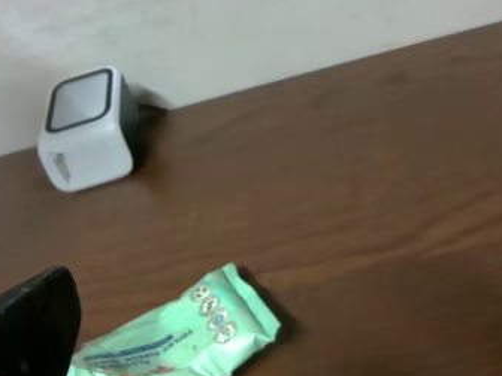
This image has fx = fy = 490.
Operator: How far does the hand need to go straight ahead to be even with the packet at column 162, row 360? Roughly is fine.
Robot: About 5in along the axis.
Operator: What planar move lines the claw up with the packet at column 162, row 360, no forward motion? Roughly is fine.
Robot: 3in left and 6in down should do it.
